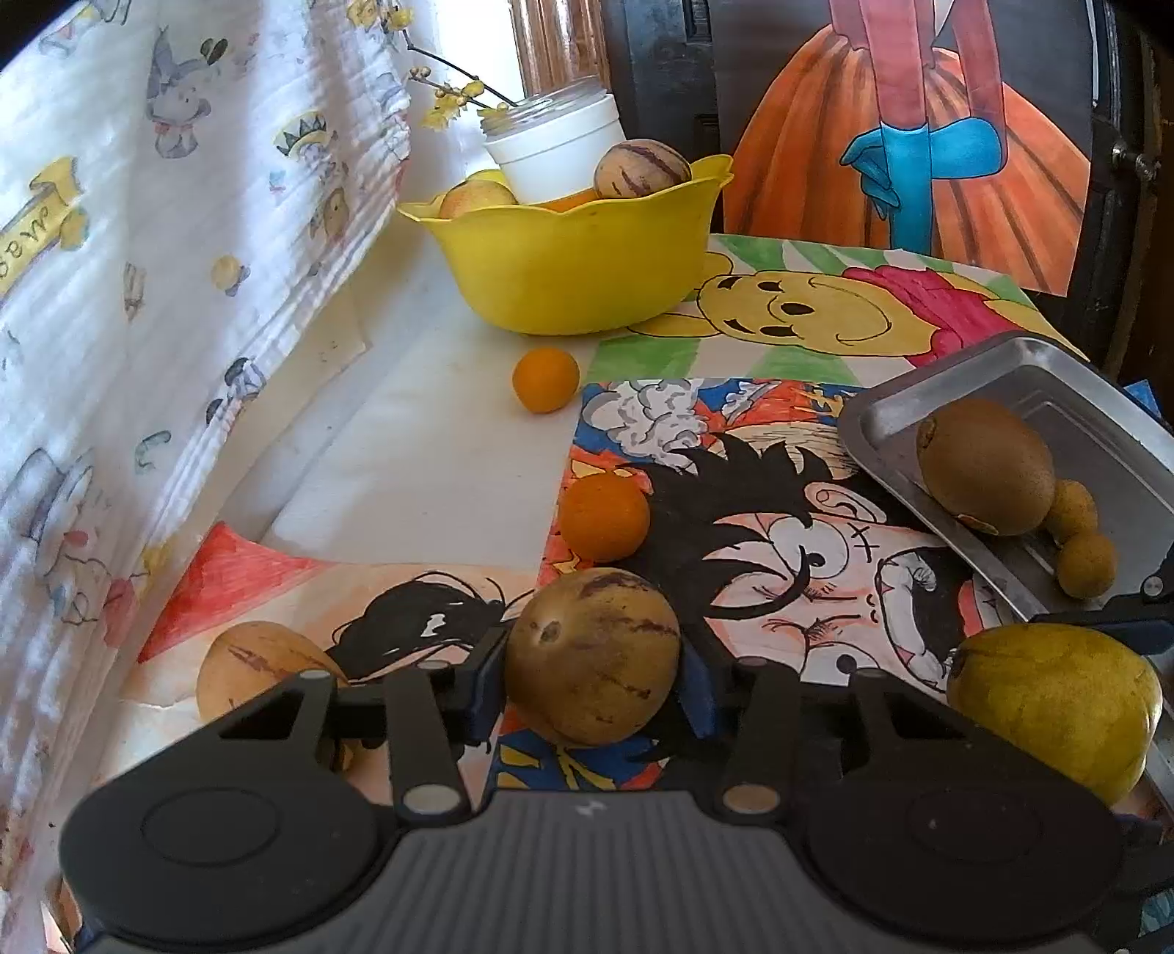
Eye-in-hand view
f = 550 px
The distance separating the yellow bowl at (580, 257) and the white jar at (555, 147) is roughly 68 mm.
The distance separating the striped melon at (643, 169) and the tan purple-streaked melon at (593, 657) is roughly 238 mm.
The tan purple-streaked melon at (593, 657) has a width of 42 mm.
